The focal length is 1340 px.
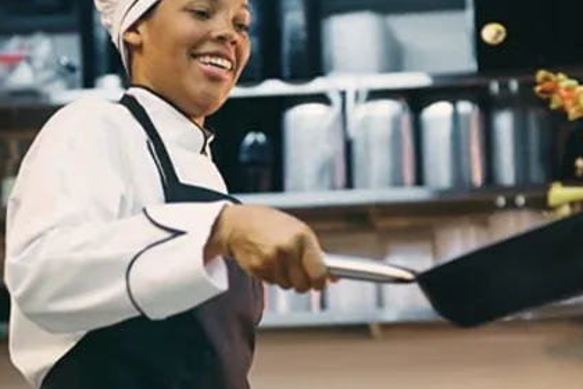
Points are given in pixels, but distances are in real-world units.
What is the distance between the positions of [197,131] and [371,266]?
0.42 metres

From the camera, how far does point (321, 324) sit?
3656 millimetres

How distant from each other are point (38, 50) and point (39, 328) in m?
2.68

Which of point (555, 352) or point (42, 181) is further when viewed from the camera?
point (555, 352)

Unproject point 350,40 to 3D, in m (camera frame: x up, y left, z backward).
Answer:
(0.44, -0.17, -3.85)

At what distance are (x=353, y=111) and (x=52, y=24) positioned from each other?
1.10 m

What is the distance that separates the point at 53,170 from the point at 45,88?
2662 mm

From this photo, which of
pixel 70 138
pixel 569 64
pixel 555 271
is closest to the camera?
pixel 555 271

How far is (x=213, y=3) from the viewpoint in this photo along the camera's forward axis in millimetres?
1432

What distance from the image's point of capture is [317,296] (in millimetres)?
3772

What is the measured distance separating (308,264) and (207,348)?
262 millimetres

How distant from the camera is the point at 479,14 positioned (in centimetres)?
384

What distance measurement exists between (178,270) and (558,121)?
9.28 ft

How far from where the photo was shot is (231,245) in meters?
1.12

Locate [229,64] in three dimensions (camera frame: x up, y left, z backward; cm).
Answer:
(14, 7, -144)

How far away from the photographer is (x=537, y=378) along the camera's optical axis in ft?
13.0

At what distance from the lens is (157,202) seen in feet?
4.23

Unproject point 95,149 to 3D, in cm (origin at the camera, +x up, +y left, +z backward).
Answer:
(4, 19, -126)

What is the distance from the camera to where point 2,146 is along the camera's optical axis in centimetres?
411

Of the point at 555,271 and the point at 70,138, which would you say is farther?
the point at 70,138

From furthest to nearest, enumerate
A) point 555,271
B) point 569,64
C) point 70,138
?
point 569,64
point 70,138
point 555,271

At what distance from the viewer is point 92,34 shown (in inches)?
155

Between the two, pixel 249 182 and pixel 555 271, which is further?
pixel 249 182
